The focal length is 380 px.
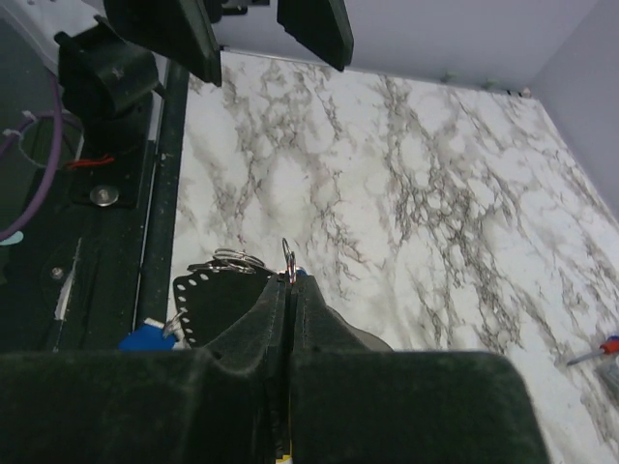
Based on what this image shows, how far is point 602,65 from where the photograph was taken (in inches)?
26.92

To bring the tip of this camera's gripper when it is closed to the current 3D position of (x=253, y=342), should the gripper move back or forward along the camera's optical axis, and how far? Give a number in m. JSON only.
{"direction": "back", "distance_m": 0.068}

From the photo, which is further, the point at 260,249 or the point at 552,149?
the point at 552,149

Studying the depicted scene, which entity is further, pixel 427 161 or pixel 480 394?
pixel 427 161

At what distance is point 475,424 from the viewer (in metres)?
0.029

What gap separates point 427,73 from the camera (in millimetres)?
785

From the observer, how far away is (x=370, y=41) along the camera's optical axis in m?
0.709

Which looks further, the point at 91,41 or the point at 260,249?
the point at 260,249

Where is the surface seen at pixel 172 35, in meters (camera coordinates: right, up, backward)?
(-0.061, 0.087, -0.163)

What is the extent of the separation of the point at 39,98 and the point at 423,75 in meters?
0.678

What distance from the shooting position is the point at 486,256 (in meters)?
0.531

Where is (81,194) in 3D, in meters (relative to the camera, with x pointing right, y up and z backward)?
(-0.263, 0.046, -0.428)

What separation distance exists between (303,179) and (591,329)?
1.449ft

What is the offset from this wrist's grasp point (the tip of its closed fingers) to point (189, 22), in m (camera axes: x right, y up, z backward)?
(-0.043, 0.103, 0.002)

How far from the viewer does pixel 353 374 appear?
0.103ft

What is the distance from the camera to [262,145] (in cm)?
54.1

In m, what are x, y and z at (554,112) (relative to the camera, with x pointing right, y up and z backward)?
(0.503, 0.254, -0.778)

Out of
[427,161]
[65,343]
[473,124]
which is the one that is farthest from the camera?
[473,124]

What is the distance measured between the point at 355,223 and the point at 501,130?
402mm

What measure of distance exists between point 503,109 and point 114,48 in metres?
0.688

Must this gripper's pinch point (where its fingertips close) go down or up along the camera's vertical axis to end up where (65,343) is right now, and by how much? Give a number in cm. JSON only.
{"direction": "down", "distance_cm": 8.2}

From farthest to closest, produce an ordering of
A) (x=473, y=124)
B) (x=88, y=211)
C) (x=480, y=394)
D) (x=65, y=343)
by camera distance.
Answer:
(x=473, y=124) > (x=88, y=211) > (x=65, y=343) > (x=480, y=394)

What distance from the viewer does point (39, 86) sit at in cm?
49.7

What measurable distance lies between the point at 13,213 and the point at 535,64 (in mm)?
950

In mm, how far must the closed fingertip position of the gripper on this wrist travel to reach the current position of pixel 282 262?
302

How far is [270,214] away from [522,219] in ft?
1.303

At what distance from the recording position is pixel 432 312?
0.461 m
